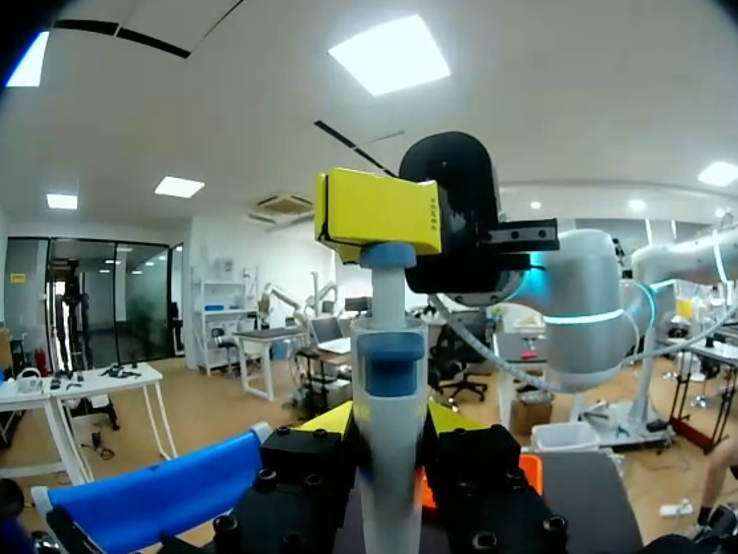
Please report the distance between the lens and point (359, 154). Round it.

2.8 m

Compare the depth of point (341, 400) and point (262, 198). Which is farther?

point (262, 198)

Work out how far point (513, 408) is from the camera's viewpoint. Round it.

1.9 m

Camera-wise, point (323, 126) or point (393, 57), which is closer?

point (393, 57)

